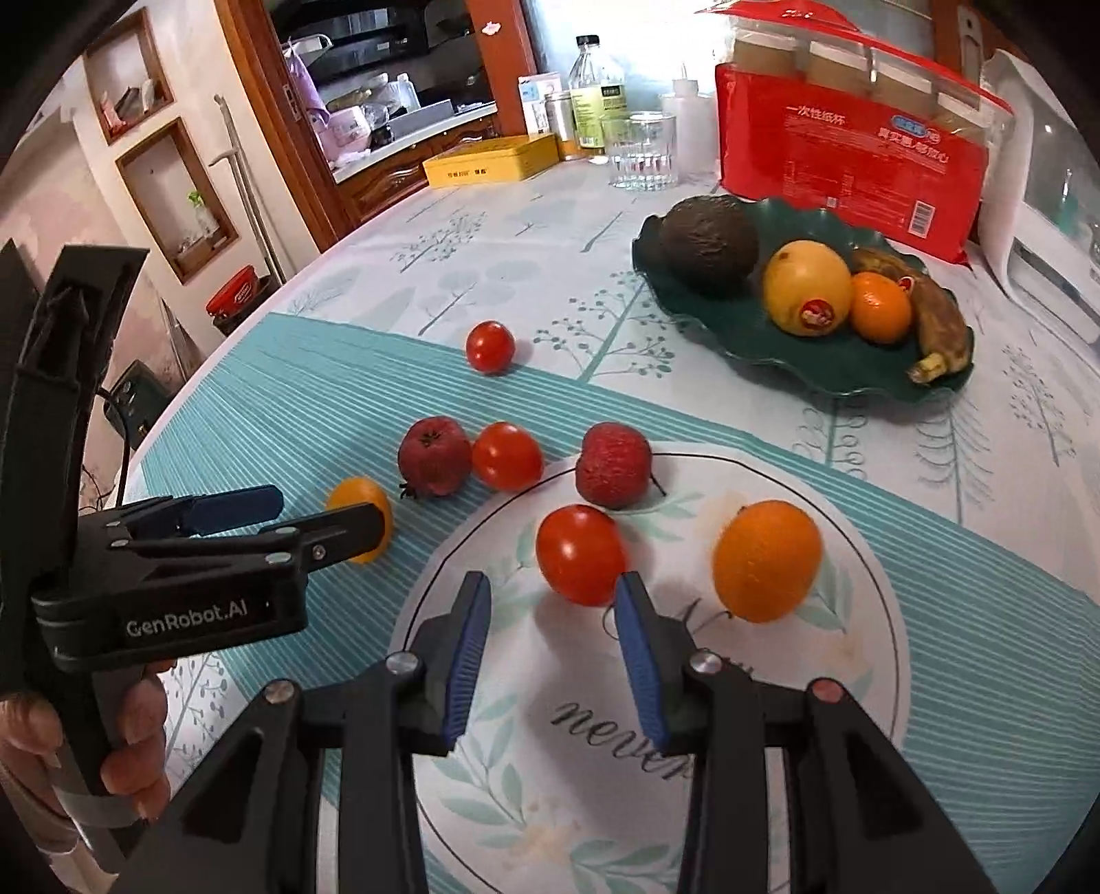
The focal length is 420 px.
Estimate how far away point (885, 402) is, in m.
0.171
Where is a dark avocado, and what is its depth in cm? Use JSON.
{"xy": [708, 237], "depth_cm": 19.0}
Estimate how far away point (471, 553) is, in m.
0.168
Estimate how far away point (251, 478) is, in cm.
22.3
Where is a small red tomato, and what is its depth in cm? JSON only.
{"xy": [490, 346], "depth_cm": 21.2}
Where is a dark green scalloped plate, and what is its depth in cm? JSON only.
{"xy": [838, 364], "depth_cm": 18.2}
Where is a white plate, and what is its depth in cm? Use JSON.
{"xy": [551, 796], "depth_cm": 11.0}
